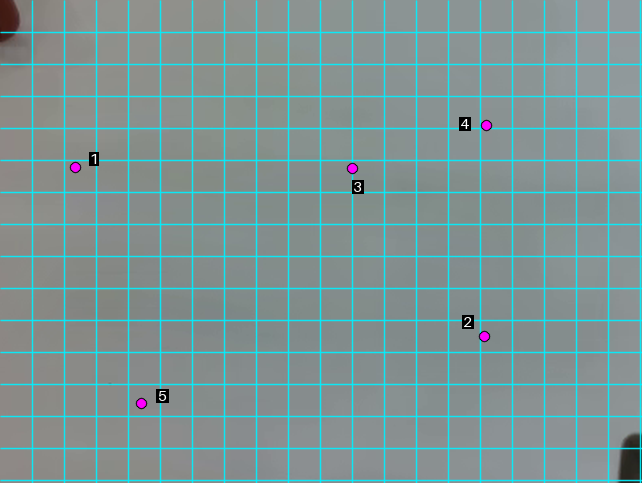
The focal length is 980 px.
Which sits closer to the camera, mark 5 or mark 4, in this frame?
mark 5
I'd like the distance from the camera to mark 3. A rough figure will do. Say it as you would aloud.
five hundred twenty-nine millimetres
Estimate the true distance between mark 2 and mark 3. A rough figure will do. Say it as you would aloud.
one hundred seventeen millimetres
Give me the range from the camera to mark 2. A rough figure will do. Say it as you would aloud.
four hundred eighty-two millimetres
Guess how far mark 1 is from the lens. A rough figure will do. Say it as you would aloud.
five hundred twenty-nine millimetres
